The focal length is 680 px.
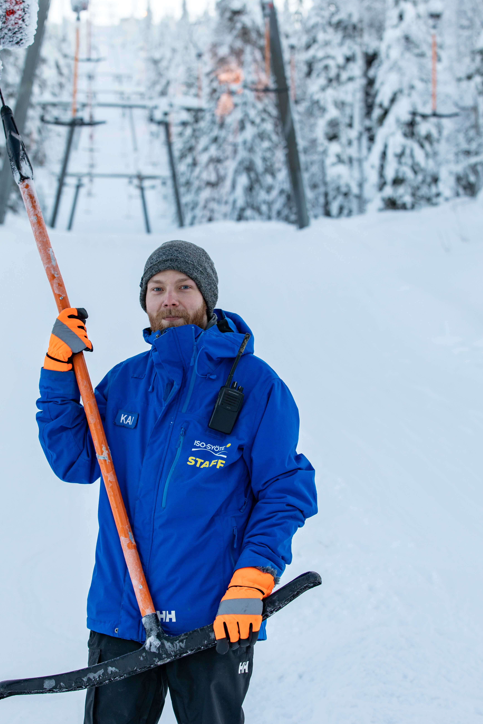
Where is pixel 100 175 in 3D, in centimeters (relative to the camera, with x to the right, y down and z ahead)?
(-356, -470, 1701)

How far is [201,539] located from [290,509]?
0.92 feet

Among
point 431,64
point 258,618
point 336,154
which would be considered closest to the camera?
point 258,618

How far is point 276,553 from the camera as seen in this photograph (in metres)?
1.99

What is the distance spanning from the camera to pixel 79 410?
2302 mm

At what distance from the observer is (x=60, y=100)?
15.2 meters

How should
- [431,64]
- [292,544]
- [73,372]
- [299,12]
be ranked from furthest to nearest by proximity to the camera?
[299,12] > [431,64] > [292,544] > [73,372]

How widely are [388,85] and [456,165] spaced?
6.07 meters

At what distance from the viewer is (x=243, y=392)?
2144 mm

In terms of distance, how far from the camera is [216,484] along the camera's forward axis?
2.08 meters

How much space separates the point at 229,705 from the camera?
2.05m

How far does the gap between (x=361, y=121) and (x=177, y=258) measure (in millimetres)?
29016

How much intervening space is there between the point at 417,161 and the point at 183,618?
23.5 m

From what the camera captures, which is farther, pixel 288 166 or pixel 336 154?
pixel 336 154

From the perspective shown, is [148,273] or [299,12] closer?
[148,273]

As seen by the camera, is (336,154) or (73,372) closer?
(73,372)

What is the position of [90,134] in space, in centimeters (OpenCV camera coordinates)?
(-421, -636, 1882)

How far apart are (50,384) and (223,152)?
104 ft

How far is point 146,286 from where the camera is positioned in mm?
2466

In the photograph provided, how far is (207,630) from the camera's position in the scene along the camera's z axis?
1940mm

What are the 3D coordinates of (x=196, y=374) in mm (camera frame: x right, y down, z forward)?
(-144, 39, 2182)

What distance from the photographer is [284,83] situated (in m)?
13.6

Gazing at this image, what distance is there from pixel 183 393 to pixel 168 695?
216 cm
